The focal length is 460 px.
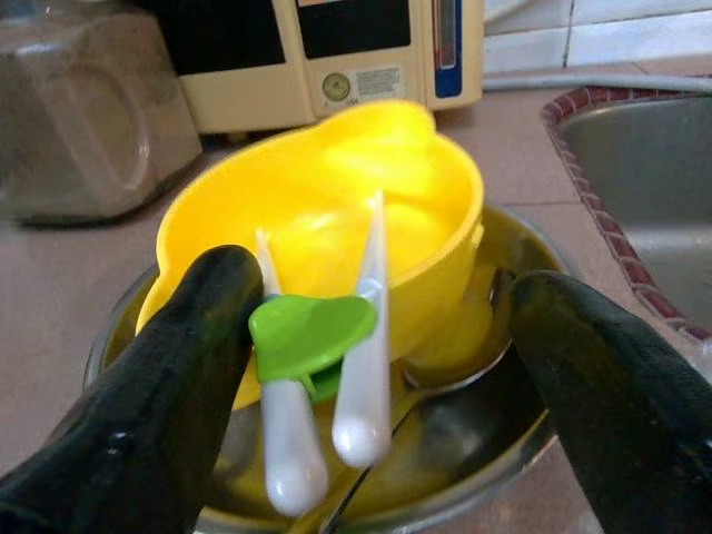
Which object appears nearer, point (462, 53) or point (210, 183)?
point (210, 183)

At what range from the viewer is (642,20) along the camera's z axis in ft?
1.306

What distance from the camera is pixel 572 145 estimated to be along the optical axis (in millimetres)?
370

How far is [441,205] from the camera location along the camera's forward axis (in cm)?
17.4

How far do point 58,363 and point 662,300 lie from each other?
0.822ft

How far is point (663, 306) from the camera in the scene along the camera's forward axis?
0.565ft

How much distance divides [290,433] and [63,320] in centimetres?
19.4

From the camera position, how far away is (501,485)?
9.6 cm

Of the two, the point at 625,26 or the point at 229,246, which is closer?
the point at 229,246

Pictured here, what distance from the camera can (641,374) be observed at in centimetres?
6.4

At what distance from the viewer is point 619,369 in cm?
6.7

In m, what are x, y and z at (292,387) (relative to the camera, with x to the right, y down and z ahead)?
(-0.011, 0.021, 0.077)

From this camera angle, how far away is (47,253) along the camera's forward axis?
0.268m

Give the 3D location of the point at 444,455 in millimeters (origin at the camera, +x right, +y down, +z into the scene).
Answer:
(24, 54, 126)

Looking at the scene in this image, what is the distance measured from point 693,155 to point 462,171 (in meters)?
0.333

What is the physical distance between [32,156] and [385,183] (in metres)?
0.204

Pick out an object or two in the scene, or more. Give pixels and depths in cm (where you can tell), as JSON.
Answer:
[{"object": "metal dish", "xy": [490, 445]}, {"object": "green clip", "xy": [310, 334], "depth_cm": 8.4}]

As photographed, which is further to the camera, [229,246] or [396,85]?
[396,85]
